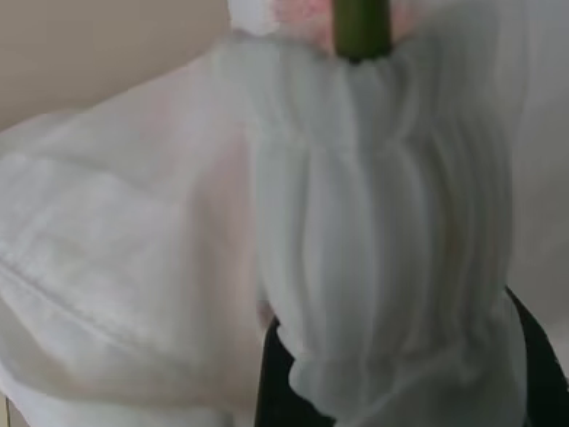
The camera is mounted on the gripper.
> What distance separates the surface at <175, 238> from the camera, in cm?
10.2
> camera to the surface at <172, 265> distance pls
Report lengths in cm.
10.1
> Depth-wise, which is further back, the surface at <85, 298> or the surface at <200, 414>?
surface at <85, 298>
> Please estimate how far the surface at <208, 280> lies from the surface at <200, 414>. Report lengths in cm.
2.1
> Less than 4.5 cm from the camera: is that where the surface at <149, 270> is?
No
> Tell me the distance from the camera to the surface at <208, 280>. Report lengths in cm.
9.9
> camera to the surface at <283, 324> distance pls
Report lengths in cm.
6.1
